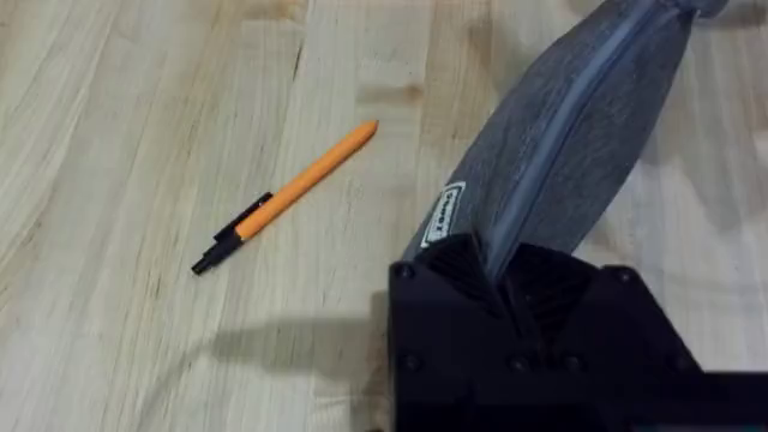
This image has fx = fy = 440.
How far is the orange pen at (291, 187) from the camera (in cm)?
27.1
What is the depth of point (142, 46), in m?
0.312
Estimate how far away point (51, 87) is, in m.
0.301
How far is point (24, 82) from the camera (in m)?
0.302
